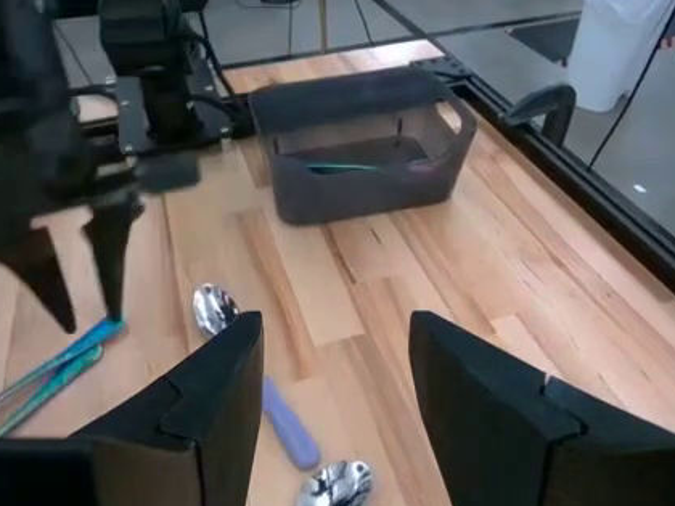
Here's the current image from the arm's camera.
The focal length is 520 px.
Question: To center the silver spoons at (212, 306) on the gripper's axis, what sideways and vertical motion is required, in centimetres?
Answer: 7.5 cm left, then 13.5 cm down

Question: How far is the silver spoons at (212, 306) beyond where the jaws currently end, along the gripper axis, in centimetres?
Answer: 26.7 cm

